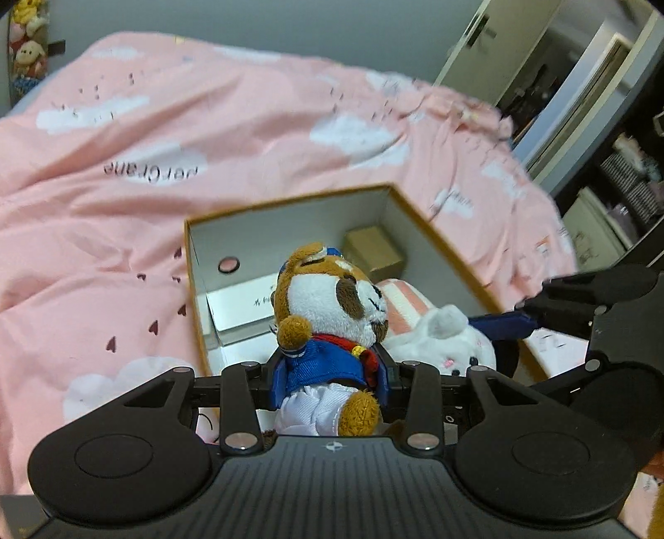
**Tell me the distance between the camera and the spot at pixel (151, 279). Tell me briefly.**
Maybe 28.5 cm.

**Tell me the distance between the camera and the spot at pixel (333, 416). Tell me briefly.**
Maybe 10.1 cm.

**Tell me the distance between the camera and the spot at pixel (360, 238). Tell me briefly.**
Maybe 32.8 cm.

